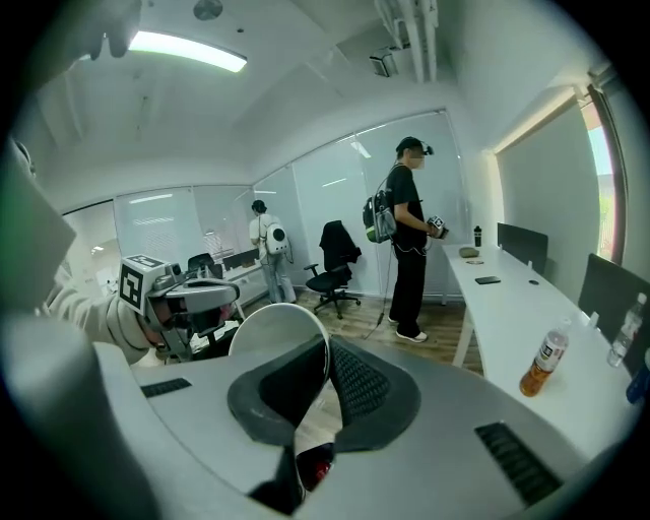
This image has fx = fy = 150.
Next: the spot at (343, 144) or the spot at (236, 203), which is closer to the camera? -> The spot at (343, 144).
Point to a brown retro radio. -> I'd need a view that shows the brown retro radio, and this one doesn't.
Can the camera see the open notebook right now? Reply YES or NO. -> NO
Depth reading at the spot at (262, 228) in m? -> Maybe 2.13 m.
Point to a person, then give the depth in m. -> (408, 228), 1.03 m
